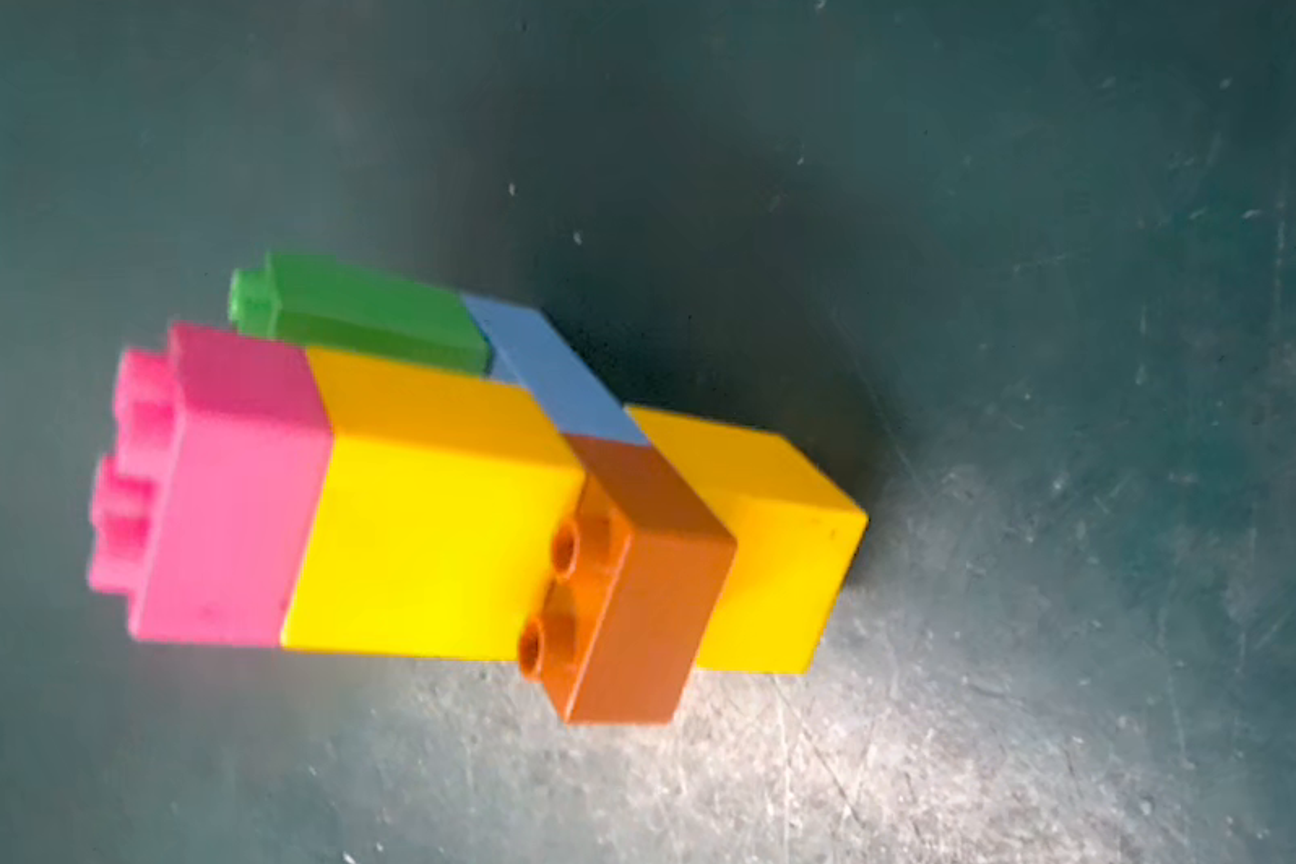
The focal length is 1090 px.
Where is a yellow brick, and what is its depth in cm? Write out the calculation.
Pixel: (458, 475)
Endpoints: (321, 499), (560, 520)
Span in pixels = √((560 - 321)² + (520 - 499)²) = 240 px
Actual span ≈ 3.5 cm
Depth = focal length × actual span / span in pixels = 1090 × 3.5 / 240 = 15.9 cm
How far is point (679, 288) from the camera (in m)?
0.23
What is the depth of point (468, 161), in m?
0.25
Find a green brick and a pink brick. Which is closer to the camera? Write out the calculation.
Green brick: pixel (307, 299), depth ≈ 18.5 cm
Pink brick: pixel (210, 481), depth ≈ 14.4 cm
Comparison: 14.4 < 18.5
Closer to the camera: pink brick
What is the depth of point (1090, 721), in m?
0.21
